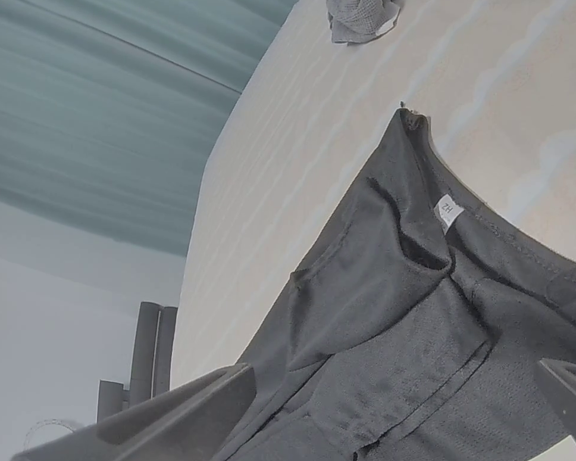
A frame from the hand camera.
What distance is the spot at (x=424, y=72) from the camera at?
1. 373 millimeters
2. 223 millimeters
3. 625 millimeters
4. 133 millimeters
2
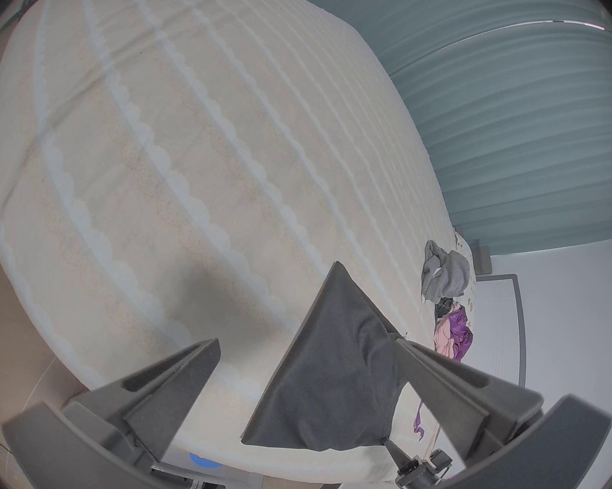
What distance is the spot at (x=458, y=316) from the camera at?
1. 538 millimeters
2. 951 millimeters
1
